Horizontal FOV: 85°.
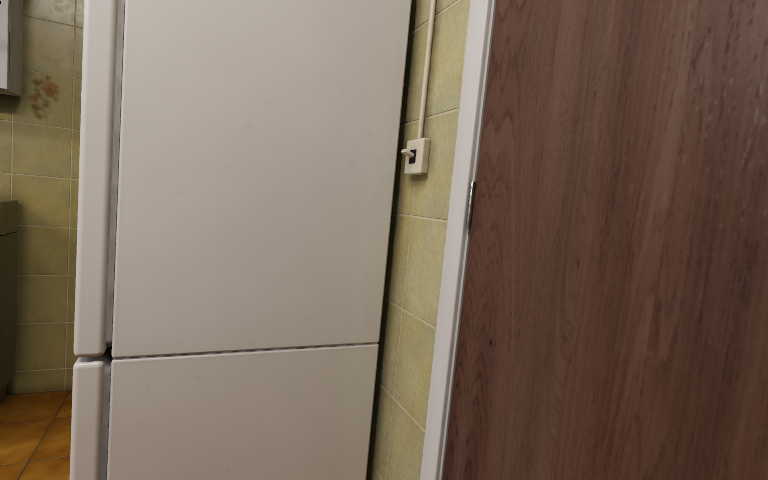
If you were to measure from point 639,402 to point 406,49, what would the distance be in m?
0.87

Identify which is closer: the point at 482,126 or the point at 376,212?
the point at 482,126

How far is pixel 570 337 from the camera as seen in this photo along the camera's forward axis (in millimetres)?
592

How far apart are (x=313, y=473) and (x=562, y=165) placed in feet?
3.03

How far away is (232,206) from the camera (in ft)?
2.94

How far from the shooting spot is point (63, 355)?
200.9 centimetres

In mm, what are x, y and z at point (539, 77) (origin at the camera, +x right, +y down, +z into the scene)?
(248, -259, 670)

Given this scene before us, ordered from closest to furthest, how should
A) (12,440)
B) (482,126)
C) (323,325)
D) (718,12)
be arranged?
1. (718,12)
2. (482,126)
3. (323,325)
4. (12,440)

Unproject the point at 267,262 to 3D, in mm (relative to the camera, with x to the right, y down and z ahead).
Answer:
(-260, 50, 940)

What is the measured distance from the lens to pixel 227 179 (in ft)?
2.90

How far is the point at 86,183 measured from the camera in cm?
78.5

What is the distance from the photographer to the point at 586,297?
0.57 m

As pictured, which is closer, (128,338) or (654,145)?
(654,145)

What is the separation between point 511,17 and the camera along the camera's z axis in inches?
29.04

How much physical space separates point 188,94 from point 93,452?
0.74 m

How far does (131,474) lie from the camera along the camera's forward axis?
34.49 inches

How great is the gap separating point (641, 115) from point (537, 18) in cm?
27.3

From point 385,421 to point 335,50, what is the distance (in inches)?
35.65

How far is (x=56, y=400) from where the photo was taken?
1.93 metres

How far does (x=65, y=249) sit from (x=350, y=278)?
5.538 ft

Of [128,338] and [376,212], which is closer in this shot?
[128,338]

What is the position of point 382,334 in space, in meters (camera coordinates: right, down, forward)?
(-0.004, 0.251, 1.117)

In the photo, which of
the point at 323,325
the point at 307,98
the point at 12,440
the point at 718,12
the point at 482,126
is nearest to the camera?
the point at 718,12
